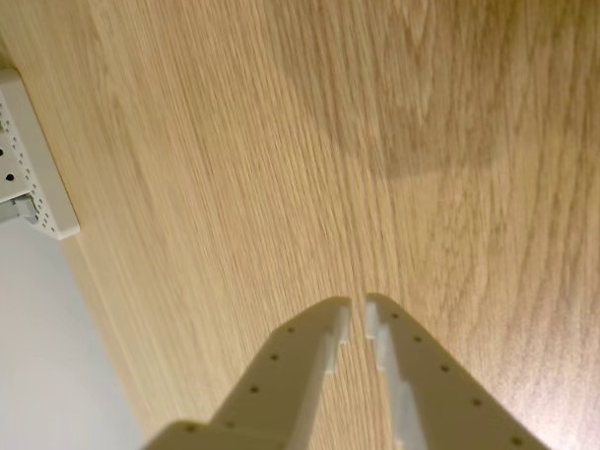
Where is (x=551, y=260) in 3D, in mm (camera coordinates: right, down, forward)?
(71, 10, 110)

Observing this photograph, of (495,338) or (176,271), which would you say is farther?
(176,271)

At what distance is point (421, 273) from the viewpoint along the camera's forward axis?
5.78 inches

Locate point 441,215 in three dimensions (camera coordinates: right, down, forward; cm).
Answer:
(4.3, -0.3, 13.2)

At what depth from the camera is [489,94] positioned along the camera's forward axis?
105mm

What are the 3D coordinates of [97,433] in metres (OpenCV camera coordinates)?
(-0.268, 0.280, 0.495)

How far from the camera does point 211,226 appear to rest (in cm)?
22.8

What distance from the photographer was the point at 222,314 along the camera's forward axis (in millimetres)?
261

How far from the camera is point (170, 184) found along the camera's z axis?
9.30 inches

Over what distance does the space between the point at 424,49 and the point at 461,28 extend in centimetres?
1.4

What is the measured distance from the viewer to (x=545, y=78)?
92 millimetres

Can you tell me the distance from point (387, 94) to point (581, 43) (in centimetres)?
6.2

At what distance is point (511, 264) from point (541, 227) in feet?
0.05

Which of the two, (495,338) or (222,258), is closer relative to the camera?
(495,338)

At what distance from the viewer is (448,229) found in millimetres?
132

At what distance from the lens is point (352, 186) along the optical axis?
152mm

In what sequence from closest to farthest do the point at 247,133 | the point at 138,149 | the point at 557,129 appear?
1. the point at 557,129
2. the point at 247,133
3. the point at 138,149

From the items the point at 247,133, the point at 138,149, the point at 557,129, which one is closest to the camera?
the point at 557,129

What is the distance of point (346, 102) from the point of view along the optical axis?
0.457 feet

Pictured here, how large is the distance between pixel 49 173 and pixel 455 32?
0.33 metres

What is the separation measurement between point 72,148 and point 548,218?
31.2 centimetres
